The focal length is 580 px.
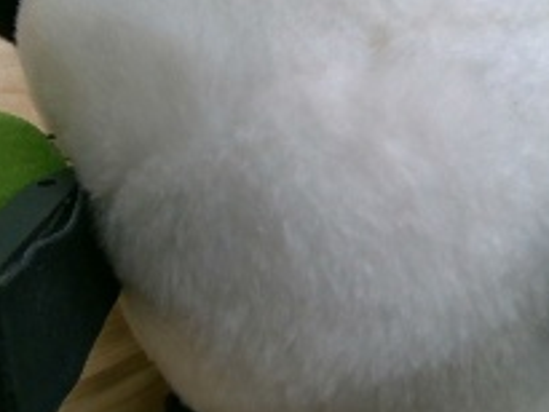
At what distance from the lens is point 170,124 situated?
0.08m

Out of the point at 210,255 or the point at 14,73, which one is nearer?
the point at 210,255

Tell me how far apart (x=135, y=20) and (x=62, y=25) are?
0.041 feet

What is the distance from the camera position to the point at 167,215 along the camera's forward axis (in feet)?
0.27

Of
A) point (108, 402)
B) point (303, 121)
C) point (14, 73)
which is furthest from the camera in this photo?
point (14, 73)

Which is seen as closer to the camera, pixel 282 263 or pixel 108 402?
pixel 282 263

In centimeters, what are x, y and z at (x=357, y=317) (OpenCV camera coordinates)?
(1.1, 1.5, 7.7)

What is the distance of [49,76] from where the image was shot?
9.0 cm

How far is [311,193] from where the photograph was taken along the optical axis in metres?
0.08

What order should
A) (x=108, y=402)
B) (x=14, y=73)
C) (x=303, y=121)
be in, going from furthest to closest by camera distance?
(x=14, y=73), (x=108, y=402), (x=303, y=121)

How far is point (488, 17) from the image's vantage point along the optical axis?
79mm

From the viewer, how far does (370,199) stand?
7.6cm

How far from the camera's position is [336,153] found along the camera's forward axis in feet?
0.25

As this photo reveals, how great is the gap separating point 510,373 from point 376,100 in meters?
0.04

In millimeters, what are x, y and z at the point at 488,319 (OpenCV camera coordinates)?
(29, 16, 80)

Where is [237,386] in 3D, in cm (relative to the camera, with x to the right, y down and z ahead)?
(-0.5, 2.6, 8.4)

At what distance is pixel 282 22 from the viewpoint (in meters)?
0.08

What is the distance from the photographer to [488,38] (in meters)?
0.08

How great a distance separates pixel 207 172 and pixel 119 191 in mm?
16

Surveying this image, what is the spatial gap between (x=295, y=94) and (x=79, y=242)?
39 mm

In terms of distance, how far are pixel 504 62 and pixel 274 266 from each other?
0.139ft

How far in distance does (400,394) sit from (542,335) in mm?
23

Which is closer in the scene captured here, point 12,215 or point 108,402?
point 12,215
